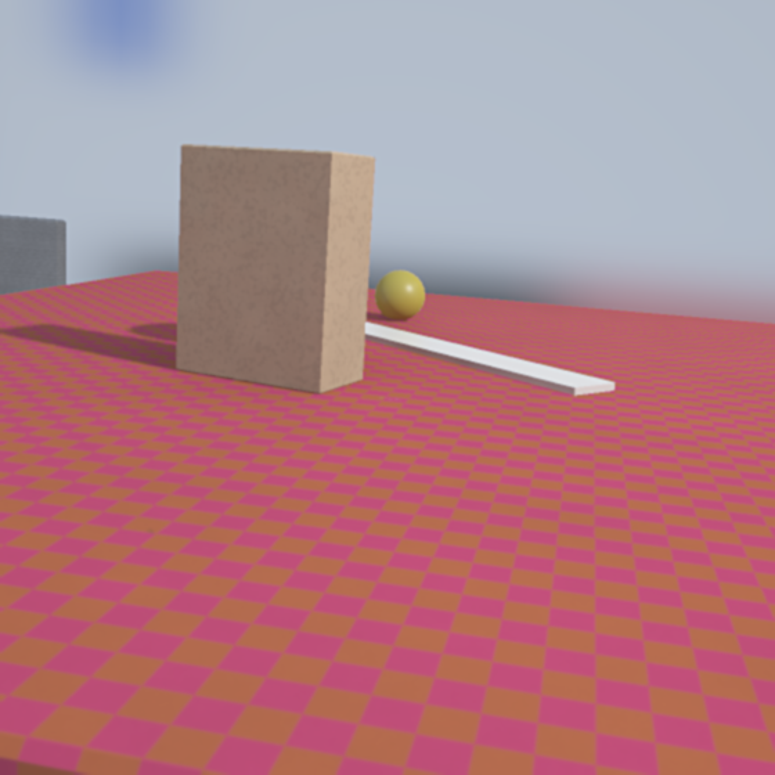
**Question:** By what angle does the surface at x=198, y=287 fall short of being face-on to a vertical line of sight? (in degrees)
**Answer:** about 90°

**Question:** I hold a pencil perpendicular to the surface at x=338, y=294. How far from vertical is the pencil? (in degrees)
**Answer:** about 90°

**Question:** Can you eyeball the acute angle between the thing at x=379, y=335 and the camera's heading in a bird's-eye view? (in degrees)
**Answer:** about 39°

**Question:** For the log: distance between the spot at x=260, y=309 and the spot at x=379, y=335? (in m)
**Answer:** about 0.13 meters

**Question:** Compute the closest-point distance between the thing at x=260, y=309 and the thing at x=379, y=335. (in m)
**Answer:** about 0.07 meters

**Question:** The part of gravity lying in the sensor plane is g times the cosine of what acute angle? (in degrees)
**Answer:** about 12°

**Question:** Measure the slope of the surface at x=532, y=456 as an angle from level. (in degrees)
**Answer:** about 0°

